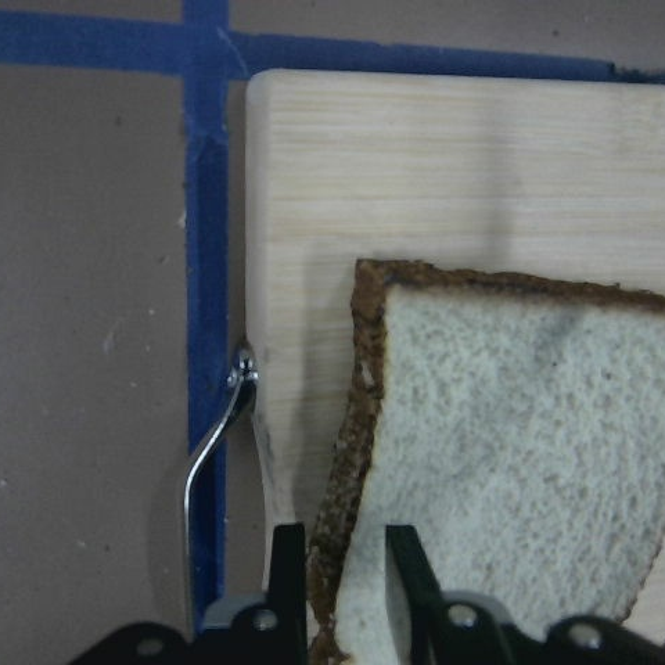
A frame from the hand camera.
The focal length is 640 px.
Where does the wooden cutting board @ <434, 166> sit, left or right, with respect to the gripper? right
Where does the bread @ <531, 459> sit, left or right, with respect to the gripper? right
